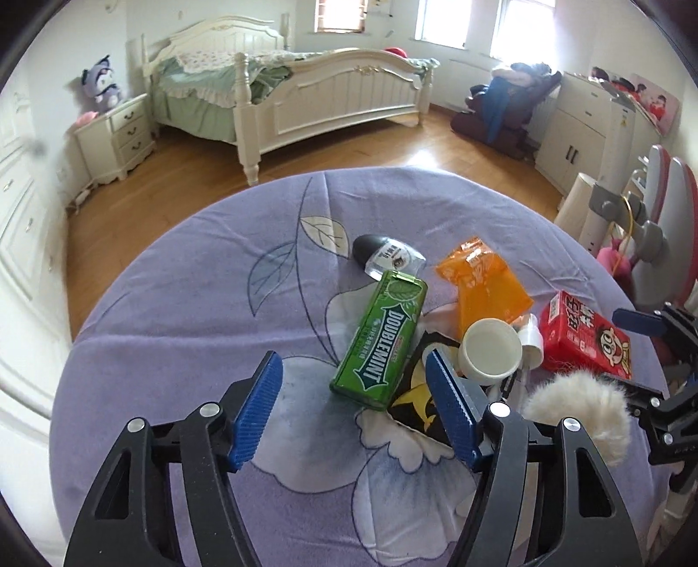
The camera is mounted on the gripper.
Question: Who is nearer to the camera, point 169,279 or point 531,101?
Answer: Point 169,279.

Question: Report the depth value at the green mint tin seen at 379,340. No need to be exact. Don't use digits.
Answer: Six inches.

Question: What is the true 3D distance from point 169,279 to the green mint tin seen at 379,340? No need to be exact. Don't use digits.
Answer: Six inches.

